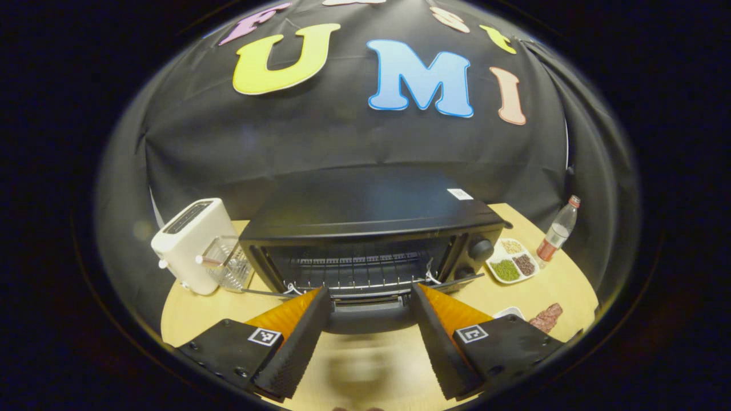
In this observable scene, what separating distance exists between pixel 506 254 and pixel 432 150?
39.8cm

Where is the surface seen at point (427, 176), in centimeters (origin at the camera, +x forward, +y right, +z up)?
(34.0, 12.0, 7.3)

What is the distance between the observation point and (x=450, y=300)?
0.106 meters

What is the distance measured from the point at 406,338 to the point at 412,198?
0.816 feet

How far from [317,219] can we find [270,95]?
1.442 ft

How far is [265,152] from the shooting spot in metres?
0.439

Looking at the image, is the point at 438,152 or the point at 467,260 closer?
the point at 467,260

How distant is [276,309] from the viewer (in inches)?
3.76

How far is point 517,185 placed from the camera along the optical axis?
600 millimetres

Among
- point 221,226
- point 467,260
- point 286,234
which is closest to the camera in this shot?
point 286,234

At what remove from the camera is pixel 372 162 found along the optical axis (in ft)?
1.666

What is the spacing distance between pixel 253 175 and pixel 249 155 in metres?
0.071

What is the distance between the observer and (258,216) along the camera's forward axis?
21.5 centimetres

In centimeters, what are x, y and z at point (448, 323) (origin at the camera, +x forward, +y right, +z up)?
(7.8, 4.7, -7.5)

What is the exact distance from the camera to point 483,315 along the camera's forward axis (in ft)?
0.245

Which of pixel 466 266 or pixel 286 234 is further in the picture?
pixel 466 266

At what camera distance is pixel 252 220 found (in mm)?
205

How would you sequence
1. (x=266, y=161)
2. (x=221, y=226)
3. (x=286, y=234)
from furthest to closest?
(x=266, y=161) → (x=221, y=226) → (x=286, y=234)

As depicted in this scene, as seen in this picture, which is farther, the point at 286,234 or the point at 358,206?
the point at 358,206

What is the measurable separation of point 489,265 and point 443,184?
0.243 m

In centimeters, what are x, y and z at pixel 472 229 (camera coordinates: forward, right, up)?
(19.4, 12.8, -2.8)

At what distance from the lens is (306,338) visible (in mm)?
76

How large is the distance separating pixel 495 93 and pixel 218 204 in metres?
0.919
